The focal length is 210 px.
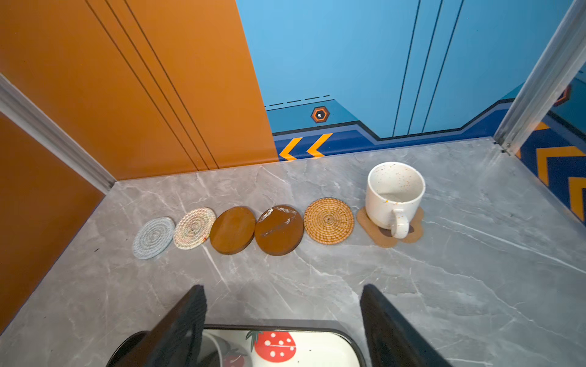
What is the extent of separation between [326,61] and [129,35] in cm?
40.7

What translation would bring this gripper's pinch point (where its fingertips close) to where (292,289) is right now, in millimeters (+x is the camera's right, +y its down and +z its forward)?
(14, 140, 280)

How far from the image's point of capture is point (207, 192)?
1.904 ft

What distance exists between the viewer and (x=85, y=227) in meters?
0.585

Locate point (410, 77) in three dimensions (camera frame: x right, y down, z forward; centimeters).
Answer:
(27.2, -20.6, 45.0)

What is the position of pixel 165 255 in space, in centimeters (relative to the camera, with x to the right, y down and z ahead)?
(-27.7, 16.7, 47.3)

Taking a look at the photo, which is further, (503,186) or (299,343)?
(503,186)

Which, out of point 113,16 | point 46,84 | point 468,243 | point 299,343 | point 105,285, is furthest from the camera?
point 46,84

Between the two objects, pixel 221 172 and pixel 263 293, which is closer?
pixel 263 293

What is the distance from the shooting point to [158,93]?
1.652ft

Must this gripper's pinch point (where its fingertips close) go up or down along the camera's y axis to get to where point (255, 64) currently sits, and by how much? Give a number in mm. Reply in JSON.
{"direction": "up", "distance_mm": 280}

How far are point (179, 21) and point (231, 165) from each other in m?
0.362

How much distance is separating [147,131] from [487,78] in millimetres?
842

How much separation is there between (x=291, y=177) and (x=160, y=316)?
390mm

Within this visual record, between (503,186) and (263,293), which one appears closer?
(263,293)

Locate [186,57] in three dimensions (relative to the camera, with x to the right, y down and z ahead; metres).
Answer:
(-0.214, -0.243, 0.443)

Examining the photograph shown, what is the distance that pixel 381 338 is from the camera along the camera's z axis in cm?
7.7

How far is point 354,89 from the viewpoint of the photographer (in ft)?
1.555

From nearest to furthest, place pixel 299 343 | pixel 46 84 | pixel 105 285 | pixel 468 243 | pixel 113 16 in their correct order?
pixel 299 343, pixel 468 243, pixel 113 16, pixel 105 285, pixel 46 84

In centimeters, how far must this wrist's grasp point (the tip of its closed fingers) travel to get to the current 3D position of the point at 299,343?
29.3

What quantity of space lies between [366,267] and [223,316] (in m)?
0.270

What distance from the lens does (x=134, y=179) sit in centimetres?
68.5

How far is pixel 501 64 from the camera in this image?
0.423m

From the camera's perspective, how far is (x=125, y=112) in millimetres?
544

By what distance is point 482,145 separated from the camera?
0.498m

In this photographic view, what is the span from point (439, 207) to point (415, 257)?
12.4cm

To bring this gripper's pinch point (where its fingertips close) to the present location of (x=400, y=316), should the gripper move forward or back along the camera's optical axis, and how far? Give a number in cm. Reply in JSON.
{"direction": "back", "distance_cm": 2.2}
